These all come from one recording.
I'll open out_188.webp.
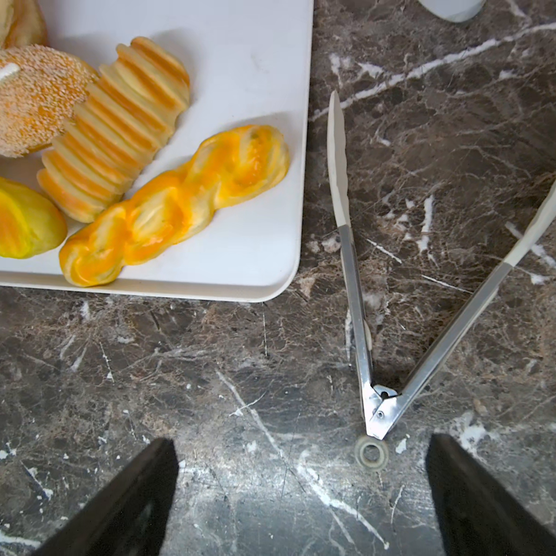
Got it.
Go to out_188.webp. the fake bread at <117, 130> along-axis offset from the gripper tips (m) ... 0.20
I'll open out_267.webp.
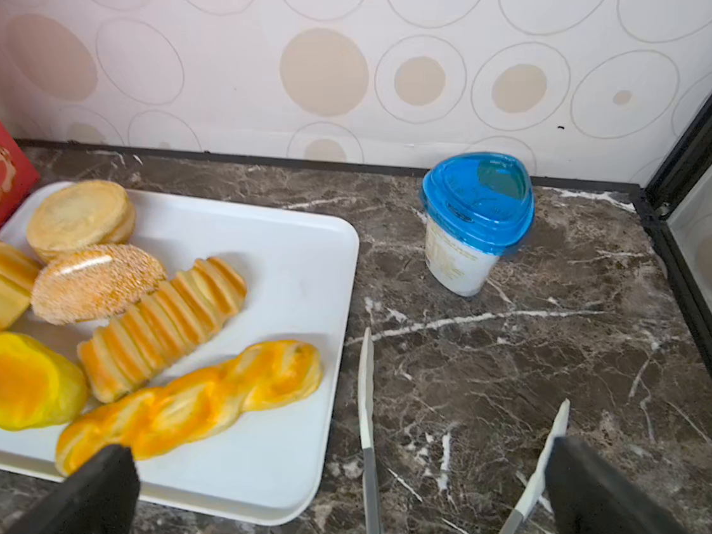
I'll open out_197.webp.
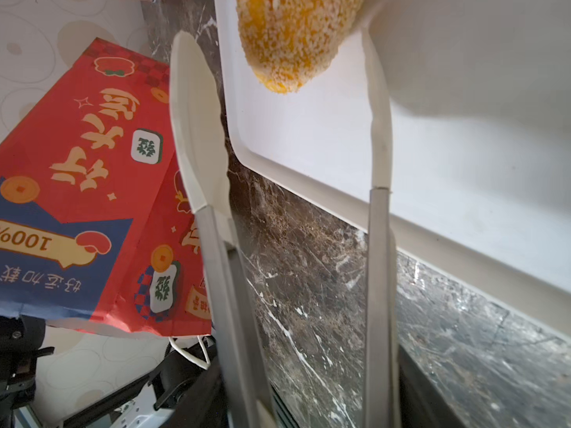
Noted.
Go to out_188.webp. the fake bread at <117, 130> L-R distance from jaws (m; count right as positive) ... -0.14
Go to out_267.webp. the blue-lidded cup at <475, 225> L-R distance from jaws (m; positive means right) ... +0.11
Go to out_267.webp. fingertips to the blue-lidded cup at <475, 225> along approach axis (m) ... 0.24
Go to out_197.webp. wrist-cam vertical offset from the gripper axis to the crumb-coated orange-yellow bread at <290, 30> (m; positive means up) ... +0.10
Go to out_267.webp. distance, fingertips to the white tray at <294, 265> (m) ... 0.35
